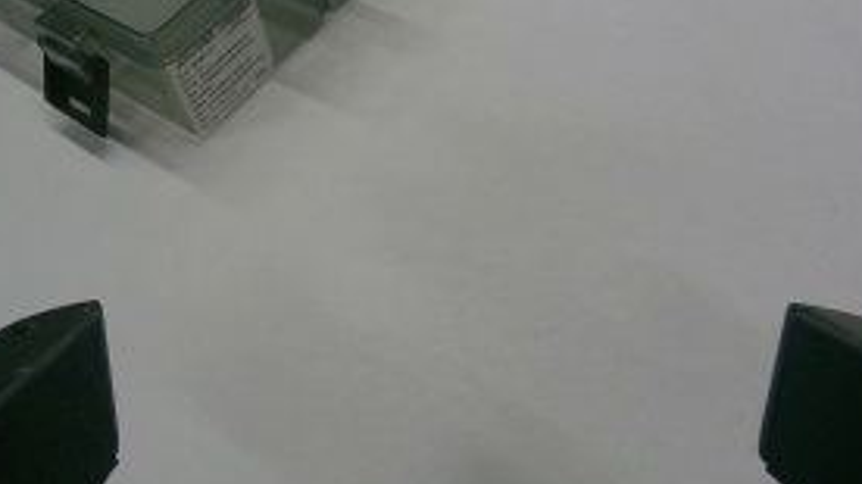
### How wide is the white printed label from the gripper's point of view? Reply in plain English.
3.3 cm wide.

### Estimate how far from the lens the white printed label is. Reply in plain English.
It's 20.0 cm away.

